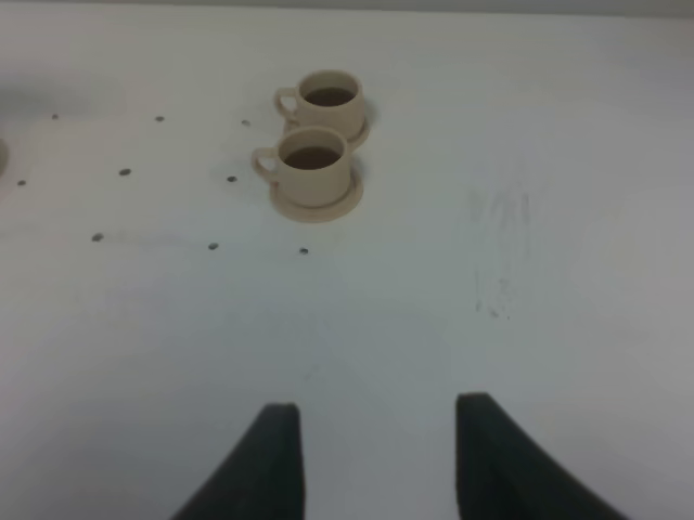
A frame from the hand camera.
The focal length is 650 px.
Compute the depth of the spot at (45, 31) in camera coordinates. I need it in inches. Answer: 27.8 inches.
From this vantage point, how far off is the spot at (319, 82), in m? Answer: 0.539 metres.
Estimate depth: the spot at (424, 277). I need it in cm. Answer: 45.7 centimetres.
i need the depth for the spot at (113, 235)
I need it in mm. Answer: 499 millimetres.
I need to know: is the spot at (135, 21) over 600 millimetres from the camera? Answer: Yes.
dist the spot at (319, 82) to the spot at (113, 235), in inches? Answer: 8.1 inches.
